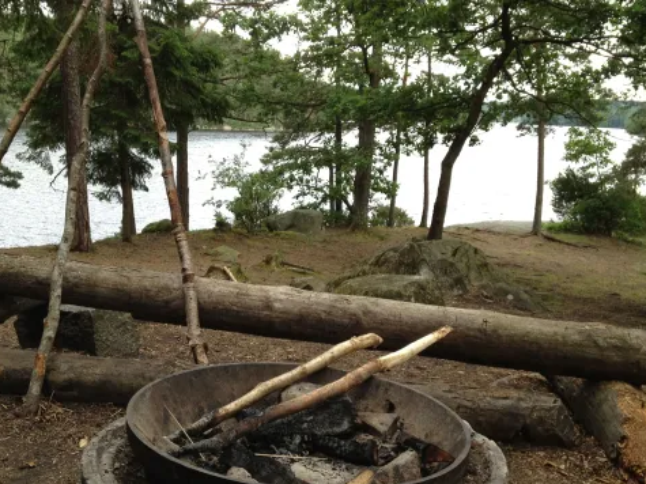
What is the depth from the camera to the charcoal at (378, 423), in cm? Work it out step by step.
Opposite edges: (356, 421), (400, 423)
Real size parallel to the image plane ~ 20.6 cm
Size in pixels = sqrt((400 - 356)**2 + (423 - 421)**2) = 44 px
Focal length ~ 670 px
Distance = focal length * real size / size in pixels = 670 * 20.6 / 44 = 313.7 cm
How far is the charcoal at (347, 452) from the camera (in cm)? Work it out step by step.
Opposite edges: (308, 443), (378, 450)
Real size parallel to the image plane ~ 30.6 cm
Size in pixels = sqrt((378 - 308)**2 + (450 - 443)**2) = 70 px
Distance = focal length * real size / size in pixels = 670 * 30.6 / 70 = 292.9 cm
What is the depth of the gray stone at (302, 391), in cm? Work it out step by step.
Opposite edges: (281, 401), (320, 385)
Real size parallel to the image plane ~ 20.5 cm
Size in pixels = sqrt((320 - 281)**2 + (401 - 385)**2) = 42 px
Distance = focal length * real size / size in pixels = 670 * 20.5 / 42 = 327.0 cm
